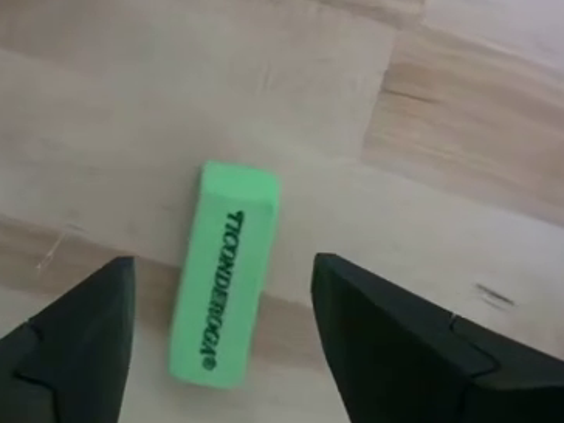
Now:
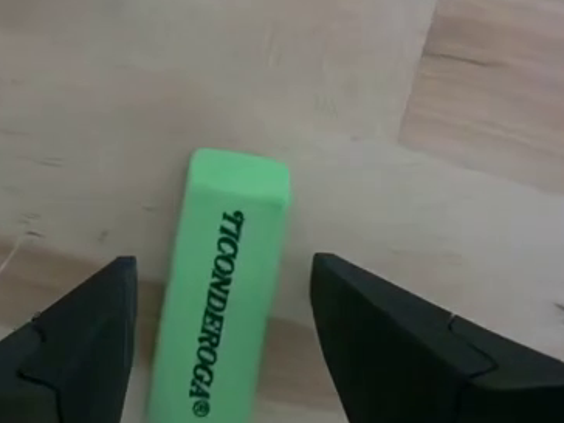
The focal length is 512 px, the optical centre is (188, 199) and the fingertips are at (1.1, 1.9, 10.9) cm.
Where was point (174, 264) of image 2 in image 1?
[189, 252]
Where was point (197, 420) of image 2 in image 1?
[206, 372]
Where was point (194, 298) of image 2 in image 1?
[204, 278]
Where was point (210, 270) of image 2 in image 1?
[217, 256]
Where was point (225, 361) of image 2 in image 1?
[228, 327]
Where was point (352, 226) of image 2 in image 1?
[325, 224]
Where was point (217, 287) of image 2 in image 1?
[223, 269]
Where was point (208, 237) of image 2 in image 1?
[216, 232]
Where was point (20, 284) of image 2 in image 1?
[66, 267]
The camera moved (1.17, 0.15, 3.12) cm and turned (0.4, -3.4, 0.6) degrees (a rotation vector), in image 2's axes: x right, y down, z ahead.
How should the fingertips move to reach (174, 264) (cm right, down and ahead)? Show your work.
In image 1: (189, 252)
Lens distortion: small
With the camera's turn undone = (189, 252) rotated by (-0.4, 3.4, -0.6) degrees = (220, 256)
Shift in x = 220 − 174 = 46 px
Pixels from centre = 220 − 188 = 32 px
Depth = (focal length × move right − pixels from centre × move ahead) ÷ shift = (512 × 1.17 − 32 × 3.12) ÷ 46 = (599.04 − 99.84) ÷ 46 = 499.2 ÷ 46 = 10.9 cm
Right of the camera = (x − centre x) × depth ÷ focal length = (174 − 188) × 10.9 ÷ 512 = -0.3 cm
Down from the camera = (y − centre y) × depth ÷ focal length = (264 − 199) × 10.9 ÷ 512 = 1.4 cm
From the fingertips = (right, down, depth) − fingertips = (-0.3, 1.4, 10.9) − (1.1, 1.9, 10.9) = (-1.4, -0.5, 0.0) cm
Between the fingers? yes
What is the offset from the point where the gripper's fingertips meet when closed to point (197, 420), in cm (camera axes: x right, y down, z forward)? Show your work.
In image 1: (206, 372)
Lens distortion: small
With the camera's turn undone = (206, 372) rotated by (-0.4, 3.4, -0.6) degrees = (238, 376)
Shift in y = 376 − 420 = -44 px
Pixels from centre = 376 − 199 = 177 px
Depth = (focal length × move down − pixels from centre × move ahead) ÷ shift = (512 × 0.15 − 177 × 3.12) ÷ (-44) = (76.8 − 552.24) ÷ (-44) = -475.44 ÷ (-44) = 10.8 cm
Right of the camera = (x − centre x) × depth ÷ focal length = (197 − 188) × 10.8 ÷ 512 = 0.2 cm
Down from the camera = (y − centre y) × depth ÷ focal length = (420 − 199) × 10.8 ÷ 512 = 4.7 cm
From the fingertips = (right, down, depth) − fingertips = (0.2, 4.7, 10.8) − (1.1, 1.9, 10.9) = (-0.9, 2.8, -0.1) cm
Between the fingers? no
